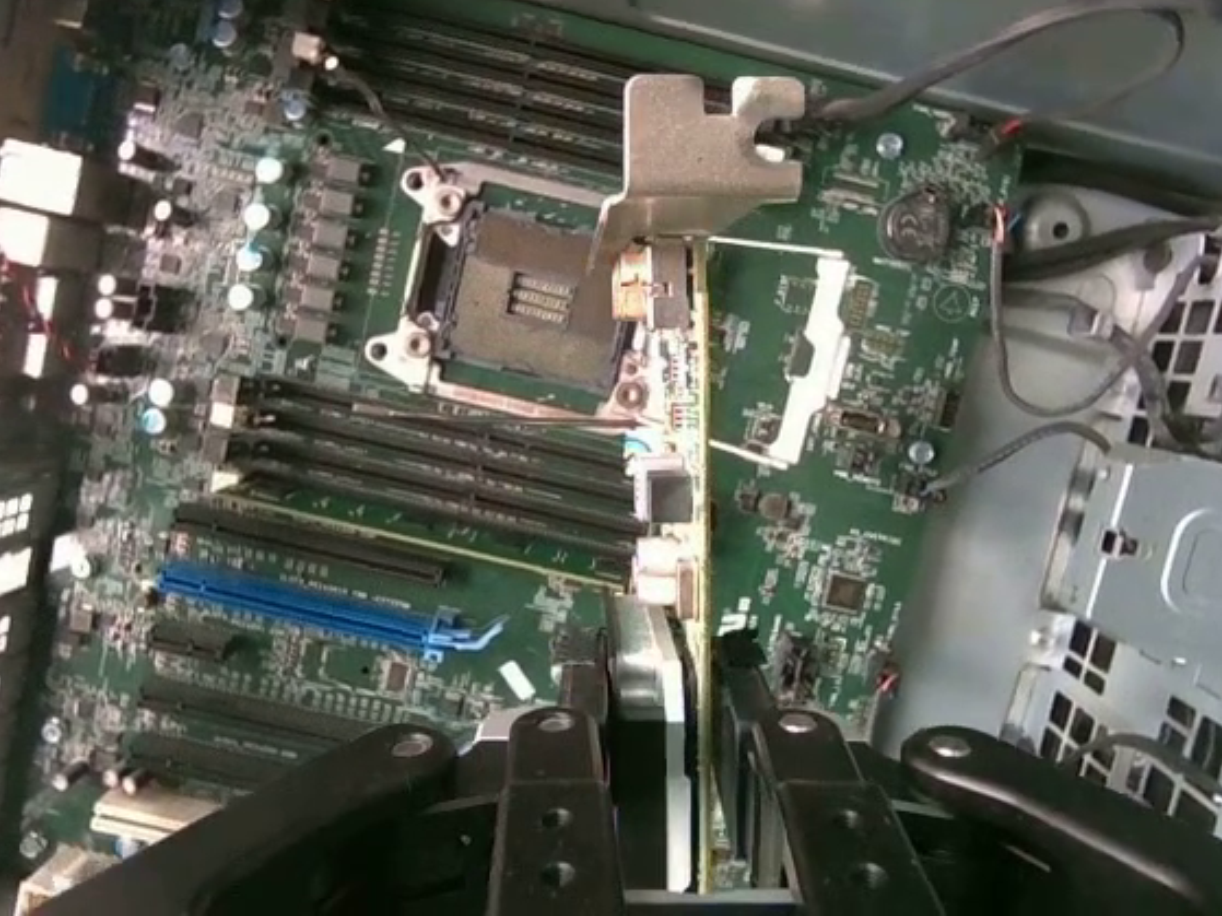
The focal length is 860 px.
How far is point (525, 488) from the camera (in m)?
0.28
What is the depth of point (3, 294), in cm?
26.2
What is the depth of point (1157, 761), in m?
0.24
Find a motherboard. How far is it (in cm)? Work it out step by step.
Position in the image: (396, 433)
Edges: (76, 384), (918, 552)
Size in the image = sqrt((918 - 76)^2 + (552 - 384)^2) = 859 px
Real size: about 28.4 cm
Depth = focal length * real size / size in the image = 860 * 28.4 / 859 = 28.4 cm
